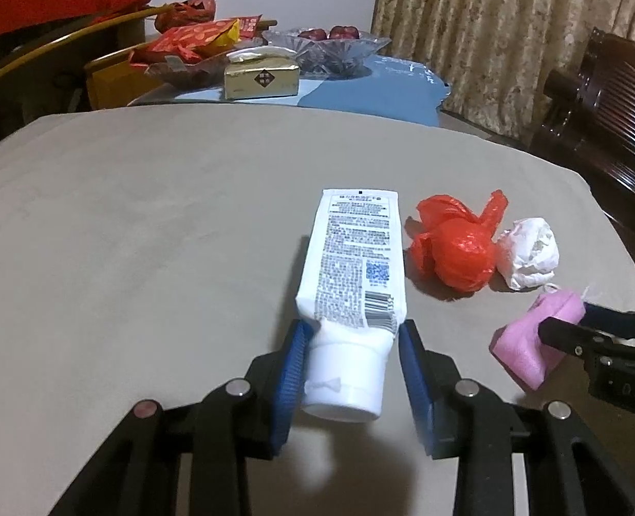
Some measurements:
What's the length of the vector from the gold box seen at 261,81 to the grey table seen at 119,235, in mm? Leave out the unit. 332
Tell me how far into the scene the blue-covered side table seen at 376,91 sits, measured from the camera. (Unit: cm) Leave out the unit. 51.6
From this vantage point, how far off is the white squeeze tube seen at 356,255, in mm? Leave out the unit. 147
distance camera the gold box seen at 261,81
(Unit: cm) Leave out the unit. 43.3
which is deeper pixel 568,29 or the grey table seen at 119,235 pixel 568,29
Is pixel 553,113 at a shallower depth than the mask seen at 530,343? no
